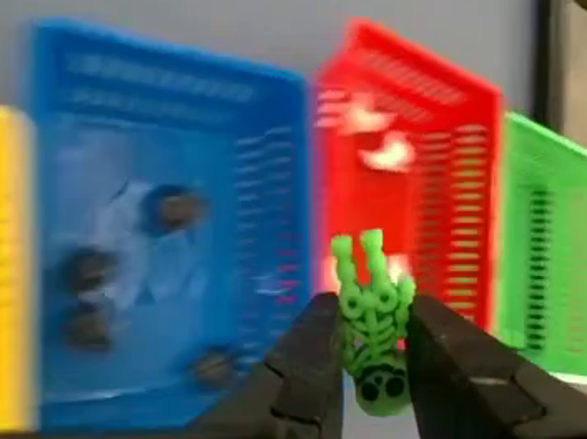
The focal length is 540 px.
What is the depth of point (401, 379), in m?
0.098
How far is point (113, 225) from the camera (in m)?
0.236
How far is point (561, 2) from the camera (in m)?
0.434
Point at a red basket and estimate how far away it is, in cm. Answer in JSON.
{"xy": [408, 110], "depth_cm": 32.3}
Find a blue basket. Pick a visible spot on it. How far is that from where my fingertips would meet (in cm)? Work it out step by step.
Where the fingertips would meet: pixel (366, 329), depth ≈ 10.9 cm
Blue basket: pixel (172, 122), depth ≈ 24.9 cm
Forward = object depth - fingertip depth = 24.9 - 10.9 = 14.0 cm
Right of the fingertips ≈ -7.6 cm
Down from the fingertips ≈ -7.2 cm
Total distance = √(forward² + right² + down²) = √(14.0² + (-7.6)² + (-7.2)²) = 17.5 cm
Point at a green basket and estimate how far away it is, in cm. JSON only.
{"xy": [552, 316], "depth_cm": 37.1}
